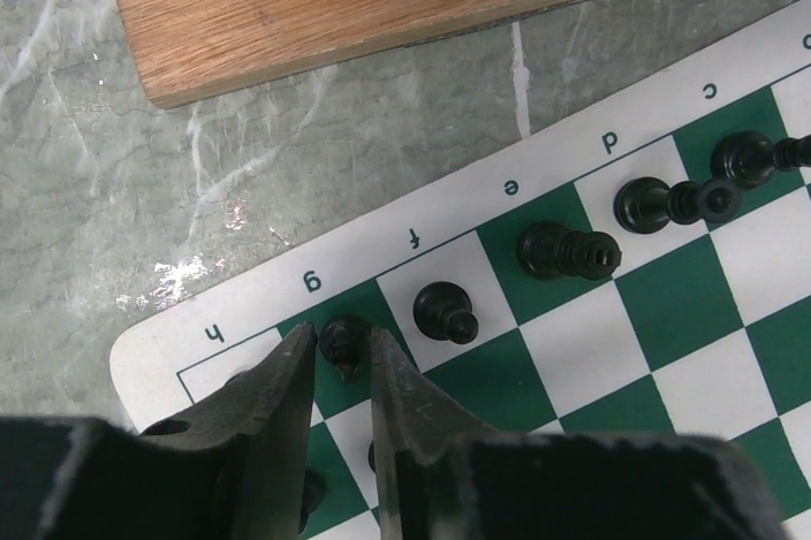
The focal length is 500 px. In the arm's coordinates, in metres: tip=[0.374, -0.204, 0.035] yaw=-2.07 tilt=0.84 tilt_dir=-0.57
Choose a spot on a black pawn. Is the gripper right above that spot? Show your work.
Black pawn: at (445, 317)
Where the gripper would land: (342, 331)
Error right in the image ≈ 0.031 m
Error up in the image ≈ 0.006 m
Image right, in the arm's axes = (cos(yaw), sin(yaw)) = (cos(-2.07), sin(-2.07)) = (-0.479, -0.878)
Image up, in the arm's axes = (-sin(yaw), cos(yaw)) = (0.878, -0.479)
Move = error right × image right + error up × image up = 0.031 × (-0.479, -0.878) + 0.006 × (0.878, -0.479) = (-0.010, -0.030) m
Target = tip + move = (0.374, -0.204) + (-0.010, -0.030) = (0.364, -0.234) m
Distance to move = √((-0.010)² + (-0.030)²) = 0.032 m
Lined up (within 0.02 m)? 0.032 ≥ 0.02, so no
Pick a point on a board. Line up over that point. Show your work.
Board: at (696, 345)
Where the gripper would land: (342, 331)
Error right in the image ≈ 0.126 m
Error up in the image ≈ -0.006 m
Image right, in the arm's axes = (cos(yaw), sin(yaw)) = (cos(-2.07), sin(-2.07)) = (-0.479, -0.878)
Image up, in the arm's axes = (-sin(yaw), cos(yaw)) = (0.878, -0.479)
Move = error right × image right + error up × image up = 0.126 × (-0.479, -0.878) + (-0.006) × (0.878, -0.479) = (-0.066, -0.108) m
Target = tip + move = (0.374, -0.204) + (-0.066, -0.108) = (0.308, -0.312) m
Distance to move = √((-0.066)² + (-0.108)²) = 0.127 m
Lined up before the move (within 0.02 m)? 0.127 ≥ 0.02, so no
